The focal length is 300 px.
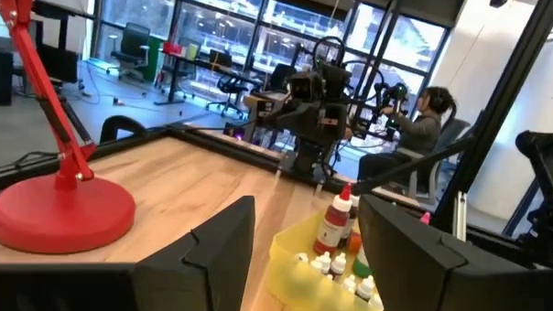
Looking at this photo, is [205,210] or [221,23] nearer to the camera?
[205,210]

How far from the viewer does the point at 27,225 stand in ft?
1.017

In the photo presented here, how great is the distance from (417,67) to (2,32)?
480.6 cm

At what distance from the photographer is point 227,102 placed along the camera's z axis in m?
4.540

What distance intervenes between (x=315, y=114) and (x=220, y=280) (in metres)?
0.471

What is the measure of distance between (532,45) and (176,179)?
0.744 metres

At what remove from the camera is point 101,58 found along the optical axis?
5.142 m

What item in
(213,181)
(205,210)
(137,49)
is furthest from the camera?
(137,49)

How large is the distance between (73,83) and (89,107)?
0.740 m

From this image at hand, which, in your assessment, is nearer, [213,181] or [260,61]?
[213,181]

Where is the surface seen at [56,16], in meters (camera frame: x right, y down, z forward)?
(-2.675, -1.696, 3.631)

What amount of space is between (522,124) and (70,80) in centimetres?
561.0

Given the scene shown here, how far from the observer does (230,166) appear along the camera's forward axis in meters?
0.712

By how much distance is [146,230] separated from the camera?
0.396 meters

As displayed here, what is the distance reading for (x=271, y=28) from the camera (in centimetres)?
457.7

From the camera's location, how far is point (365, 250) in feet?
0.320

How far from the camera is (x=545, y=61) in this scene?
3.316 metres

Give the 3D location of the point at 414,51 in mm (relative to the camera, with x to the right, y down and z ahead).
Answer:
(1865, -1406, 3970)

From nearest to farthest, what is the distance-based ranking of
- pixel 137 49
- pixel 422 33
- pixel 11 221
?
pixel 11 221, pixel 422 33, pixel 137 49

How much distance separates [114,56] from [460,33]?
5283mm

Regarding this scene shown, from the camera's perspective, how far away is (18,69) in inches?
126.42

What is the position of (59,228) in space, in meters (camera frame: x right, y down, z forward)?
(-0.234, 0.078, 0.319)
